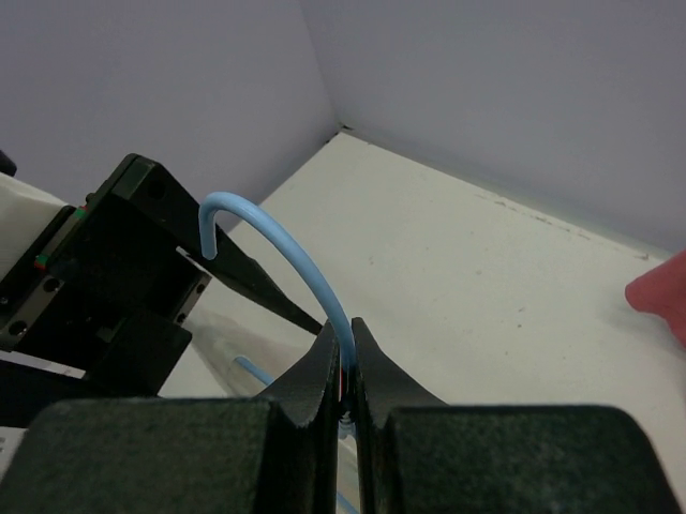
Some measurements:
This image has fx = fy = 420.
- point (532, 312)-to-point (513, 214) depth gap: 10.9 cm
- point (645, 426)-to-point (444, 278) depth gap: 18.6 cm
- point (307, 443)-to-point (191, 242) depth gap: 15.0 cm
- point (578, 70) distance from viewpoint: 53.8 cm
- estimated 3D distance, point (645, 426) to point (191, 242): 57.0 cm
